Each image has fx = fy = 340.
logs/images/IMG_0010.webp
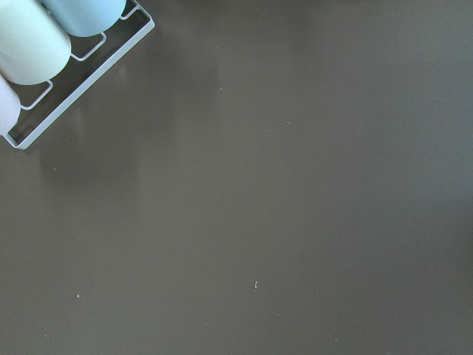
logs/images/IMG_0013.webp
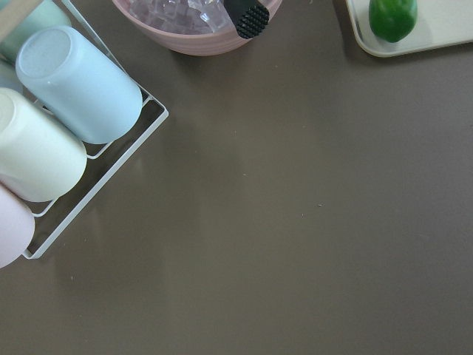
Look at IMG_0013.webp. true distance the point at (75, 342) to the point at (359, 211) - 34.2 centimeters.
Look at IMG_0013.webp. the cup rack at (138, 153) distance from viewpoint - 40.7 centimeters.
